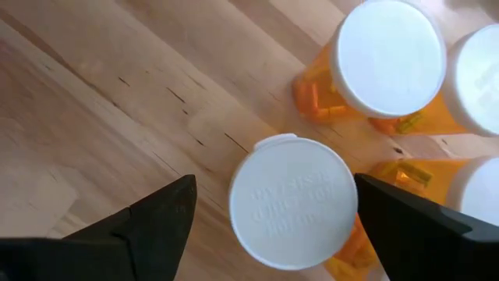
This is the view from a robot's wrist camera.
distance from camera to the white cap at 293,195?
Depth: 89 millimeters.
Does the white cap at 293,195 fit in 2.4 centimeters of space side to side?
nope
